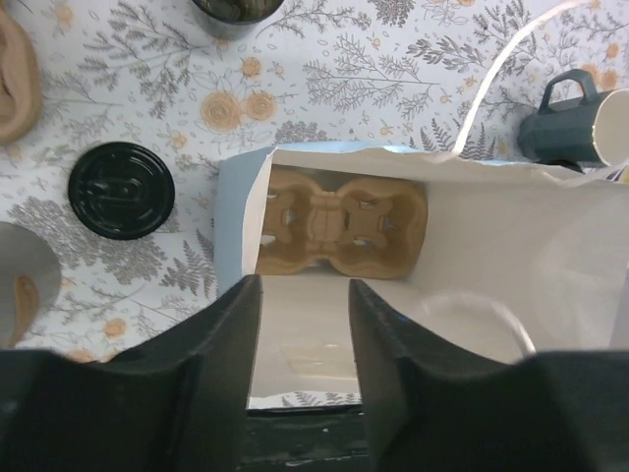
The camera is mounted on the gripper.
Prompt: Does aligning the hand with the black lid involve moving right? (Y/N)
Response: N

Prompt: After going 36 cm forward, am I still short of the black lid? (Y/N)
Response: N

